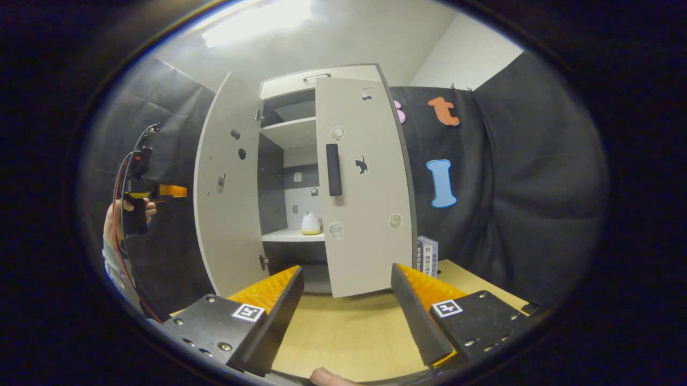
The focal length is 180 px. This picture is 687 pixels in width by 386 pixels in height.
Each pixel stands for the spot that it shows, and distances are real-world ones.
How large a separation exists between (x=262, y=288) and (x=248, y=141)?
53.7 cm

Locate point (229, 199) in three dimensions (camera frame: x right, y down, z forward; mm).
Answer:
(-302, 8, 381)

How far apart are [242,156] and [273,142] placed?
280 mm

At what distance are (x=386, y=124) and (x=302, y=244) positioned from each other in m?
0.674

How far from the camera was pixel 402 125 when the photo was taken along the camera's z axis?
0.946 metres

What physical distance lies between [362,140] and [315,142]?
396 millimetres

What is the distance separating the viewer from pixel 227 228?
358 mm

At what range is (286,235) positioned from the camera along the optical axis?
1.857ft

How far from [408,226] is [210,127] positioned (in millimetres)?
600

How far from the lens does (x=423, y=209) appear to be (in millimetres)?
915

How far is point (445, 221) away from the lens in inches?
35.14

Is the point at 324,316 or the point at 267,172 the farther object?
the point at 267,172

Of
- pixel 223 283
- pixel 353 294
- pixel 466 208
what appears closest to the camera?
pixel 223 283

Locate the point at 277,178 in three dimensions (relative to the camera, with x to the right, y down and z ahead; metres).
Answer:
(-0.299, -0.093, 0.732)

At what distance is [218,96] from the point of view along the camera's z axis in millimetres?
276

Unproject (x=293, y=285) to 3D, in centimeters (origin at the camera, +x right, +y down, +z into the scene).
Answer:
(-3.9, 7.9, 11.5)

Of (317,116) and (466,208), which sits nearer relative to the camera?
(317,116)

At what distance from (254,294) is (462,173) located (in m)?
1.128

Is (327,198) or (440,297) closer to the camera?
(440,297)

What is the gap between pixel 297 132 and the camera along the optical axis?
25.32 inches

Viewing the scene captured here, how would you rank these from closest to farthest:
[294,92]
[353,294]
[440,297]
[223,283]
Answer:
[440,297] → [223,283] → [353,294] → [294,92]

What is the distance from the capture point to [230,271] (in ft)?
1.067

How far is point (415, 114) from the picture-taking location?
92.4cm
